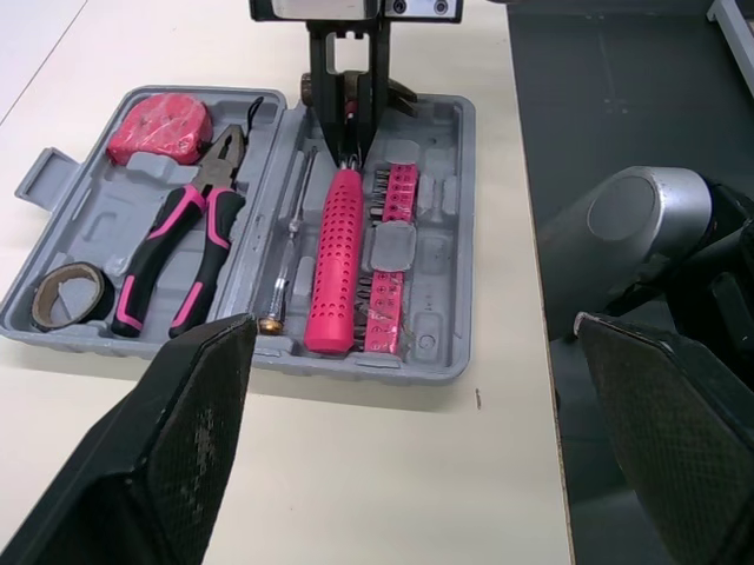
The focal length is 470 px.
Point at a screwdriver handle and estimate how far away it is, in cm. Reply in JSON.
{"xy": [182, 208], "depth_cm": 27.1}
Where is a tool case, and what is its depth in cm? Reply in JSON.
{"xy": [100, 203], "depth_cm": 29.4}
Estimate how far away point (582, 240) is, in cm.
38.0
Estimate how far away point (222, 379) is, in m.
0.079
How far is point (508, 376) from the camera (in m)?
0.233
